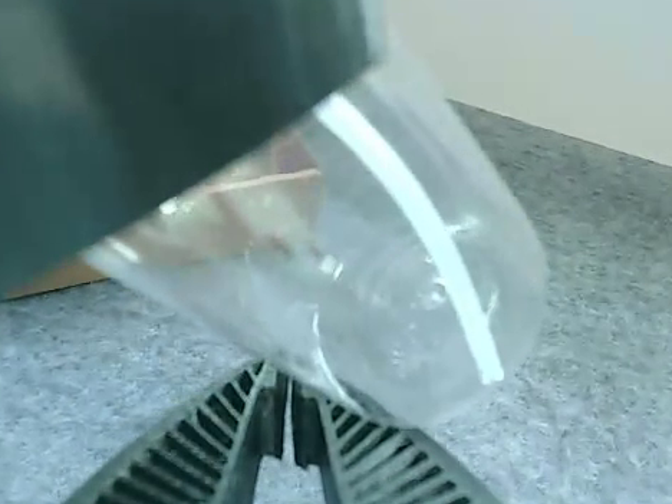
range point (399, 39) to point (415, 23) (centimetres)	1.7
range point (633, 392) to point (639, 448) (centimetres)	2.8
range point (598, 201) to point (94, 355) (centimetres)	28.8
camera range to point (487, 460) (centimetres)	23.9
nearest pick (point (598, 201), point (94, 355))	point (94, 355)
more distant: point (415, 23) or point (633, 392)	point (415, 23)
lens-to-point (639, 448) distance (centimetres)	24.9
